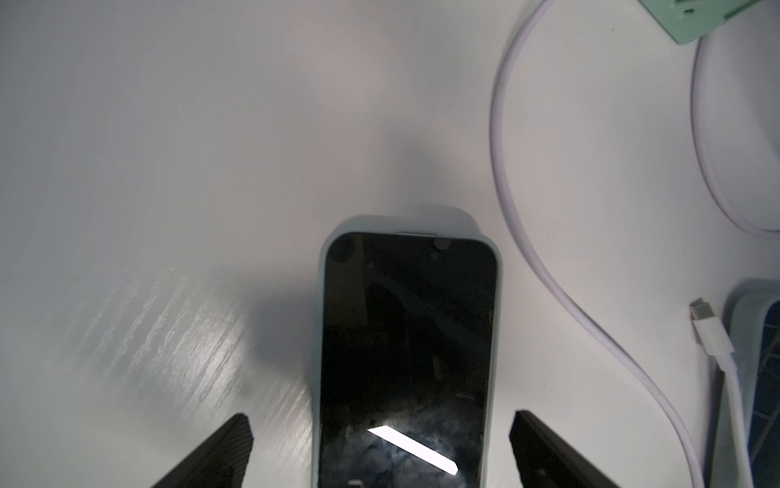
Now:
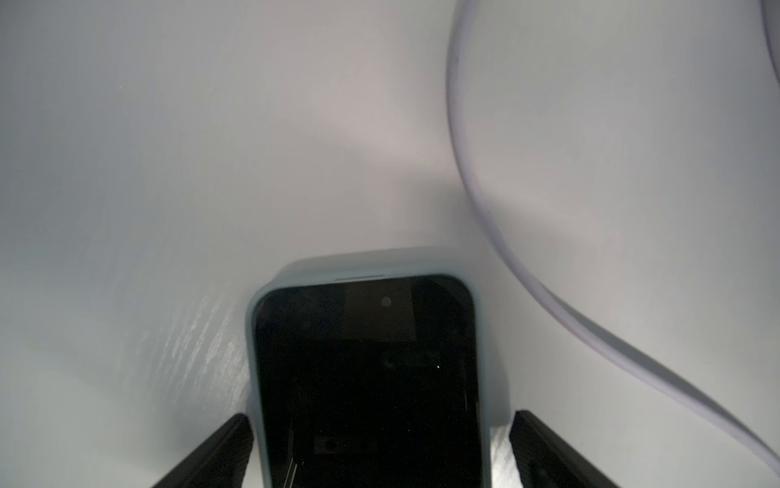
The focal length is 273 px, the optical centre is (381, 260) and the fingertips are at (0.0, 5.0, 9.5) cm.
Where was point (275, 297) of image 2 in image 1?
[349, 239]
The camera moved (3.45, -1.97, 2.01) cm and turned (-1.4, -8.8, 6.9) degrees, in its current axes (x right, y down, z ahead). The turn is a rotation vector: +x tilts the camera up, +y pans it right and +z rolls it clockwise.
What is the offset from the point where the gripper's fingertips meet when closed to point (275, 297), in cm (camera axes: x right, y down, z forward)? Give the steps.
Match in image 1: (349, 239)
Lens distortion: small
Corrected for the turn = (349, 239) rotated by (1.4, 8.8, -6.9) degrees = (388, 234)
Parallax in x = 388 - 275 = 113 px
Pixels from centre = 388 - 381 = 7 px
Depth = (focal length * move right - pixels from centre * move ahead) / parallax = (273 * 3.45 - 7 * 2.01) / 113 = (941.85 - 14.07) / 113 = 927.78 / 113 = 8.2 cm
Right of the camera = (x - centre x) * depth / focal length = (275 - 381) * 8.2 / 273 = -3.2 cm
Down from the camera = (y - centre y) * depth / focal length = (297 - 260) * 8.2 / 273 = 1.1 cm
Offset = (right, down, depth) - fingertips = (-3.2, 1.1, 8.2) - (0.0, 5.0, 9.5) = (-3.2, -3.9, -1.3) cm
Would closing now pinch that exact spot? no
